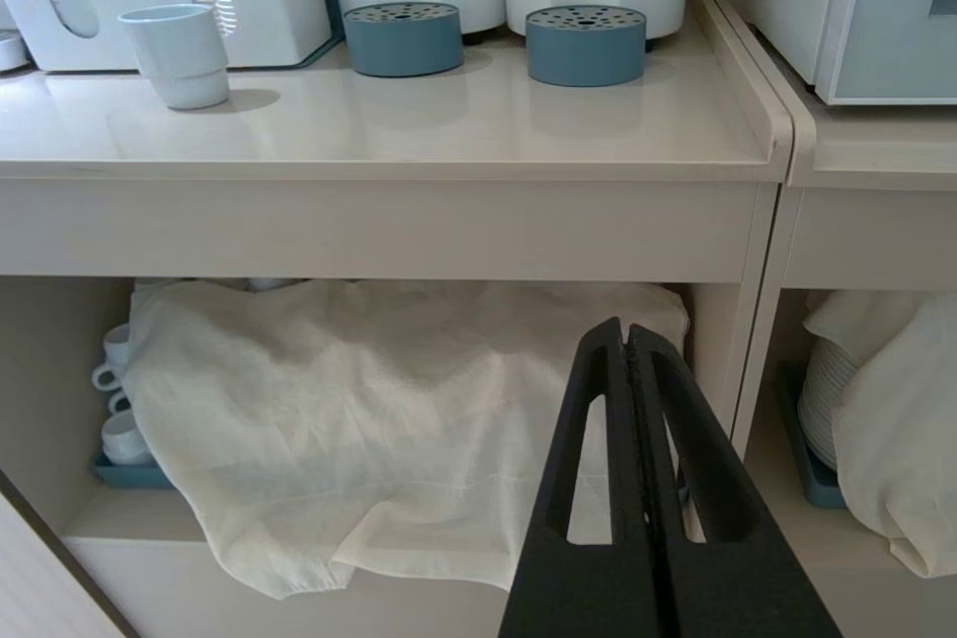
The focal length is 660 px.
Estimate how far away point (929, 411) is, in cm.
73.5
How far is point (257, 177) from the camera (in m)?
0.502
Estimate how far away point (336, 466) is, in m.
0.827
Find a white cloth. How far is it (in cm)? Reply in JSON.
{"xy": [344, 401], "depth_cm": 78.2}
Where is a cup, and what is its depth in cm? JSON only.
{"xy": [173, 31], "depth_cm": 55.4}
